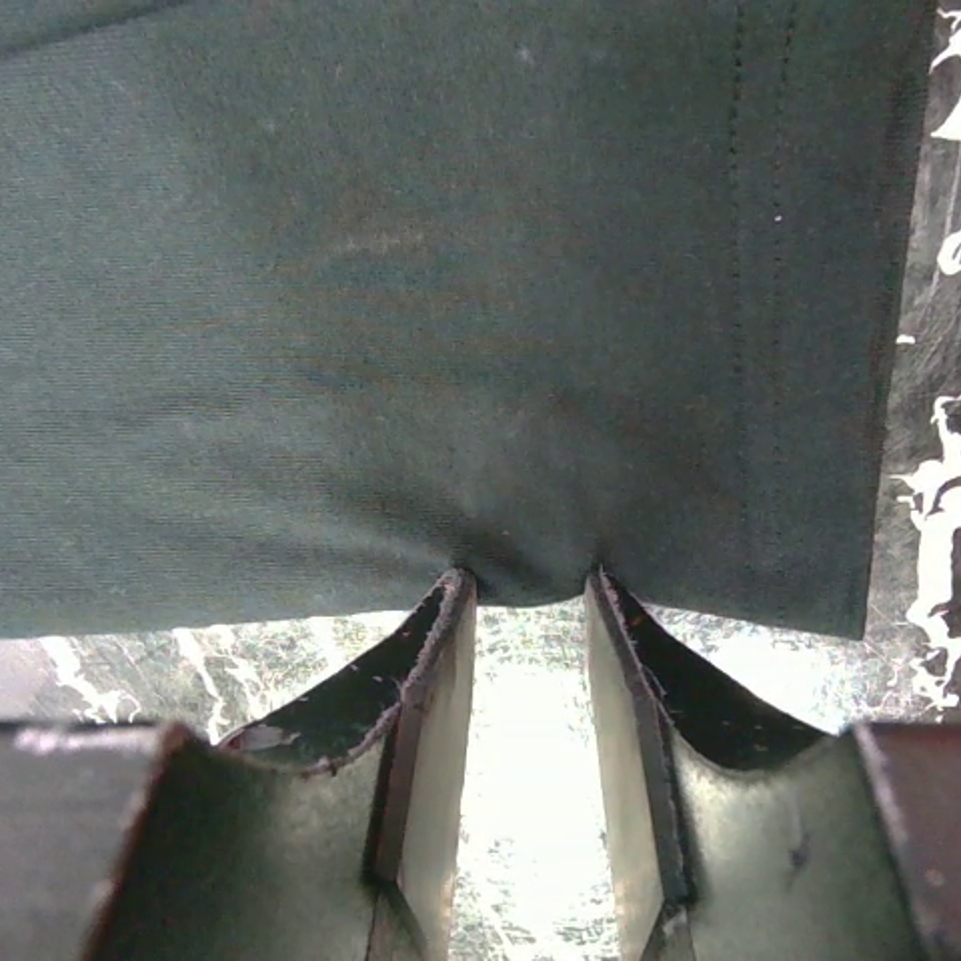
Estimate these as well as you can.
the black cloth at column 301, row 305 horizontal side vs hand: Left
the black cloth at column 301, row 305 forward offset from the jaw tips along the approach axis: 2.6 centimetres
